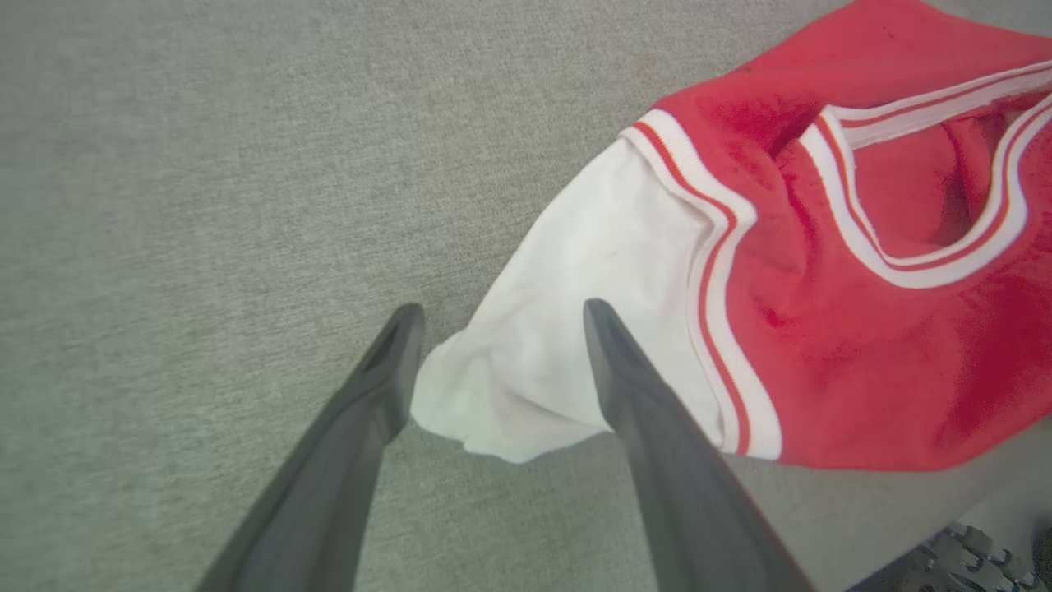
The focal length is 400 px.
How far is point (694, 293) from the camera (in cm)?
14.7
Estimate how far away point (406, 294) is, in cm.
14.1
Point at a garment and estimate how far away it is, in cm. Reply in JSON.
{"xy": [801, 227], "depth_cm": 14.9}
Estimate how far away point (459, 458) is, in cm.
13.6
